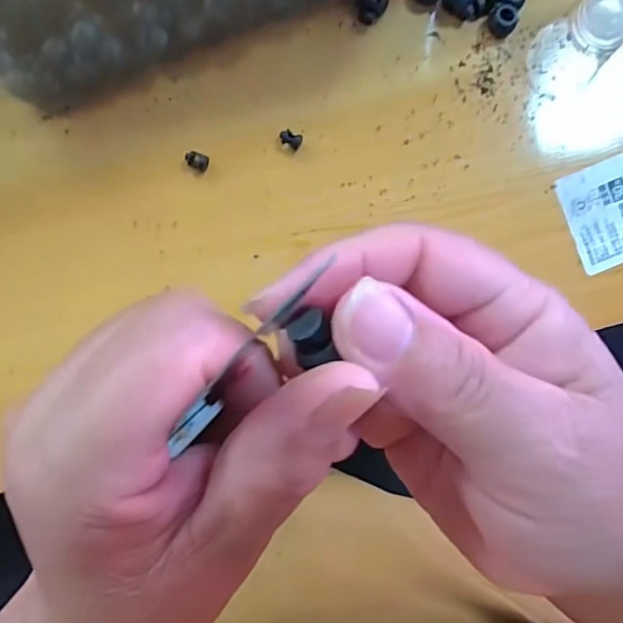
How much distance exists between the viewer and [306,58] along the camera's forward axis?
1.021ft

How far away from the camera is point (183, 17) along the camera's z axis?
28.1cm

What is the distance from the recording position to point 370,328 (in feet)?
0.347

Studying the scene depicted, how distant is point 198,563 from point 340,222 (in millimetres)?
225

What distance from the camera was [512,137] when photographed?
307 mm

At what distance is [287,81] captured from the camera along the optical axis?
0.311m

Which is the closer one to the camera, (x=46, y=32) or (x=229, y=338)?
(x=229, y=338)

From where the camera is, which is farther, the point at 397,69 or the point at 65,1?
the point at 397,69

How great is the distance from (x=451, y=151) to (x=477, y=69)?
1.93 inches

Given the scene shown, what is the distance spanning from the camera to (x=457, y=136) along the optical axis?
308 mm

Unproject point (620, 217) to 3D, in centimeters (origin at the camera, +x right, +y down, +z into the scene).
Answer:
(18.2, -5.5, 30.6)

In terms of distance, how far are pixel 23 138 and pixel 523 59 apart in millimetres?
290

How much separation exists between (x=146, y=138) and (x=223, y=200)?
0.055 meters

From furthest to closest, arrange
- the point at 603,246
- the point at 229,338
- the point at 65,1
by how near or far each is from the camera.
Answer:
the point at 603,246
the point at 65,1
the point at 229,338

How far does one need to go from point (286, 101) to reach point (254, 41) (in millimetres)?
38

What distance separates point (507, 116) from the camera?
0.308 m

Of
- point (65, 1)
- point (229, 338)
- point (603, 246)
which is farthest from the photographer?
point (603, 246)

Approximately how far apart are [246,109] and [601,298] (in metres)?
0.233

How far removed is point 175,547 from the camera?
11.4 centimetres

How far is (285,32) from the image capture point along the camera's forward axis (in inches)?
12.26

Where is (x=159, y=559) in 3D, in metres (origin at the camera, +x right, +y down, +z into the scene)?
(-0.033, 0.054, 0.113)

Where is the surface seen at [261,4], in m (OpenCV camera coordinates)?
(-0.025, -0.156, 0.282)

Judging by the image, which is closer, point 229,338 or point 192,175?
point 229,338
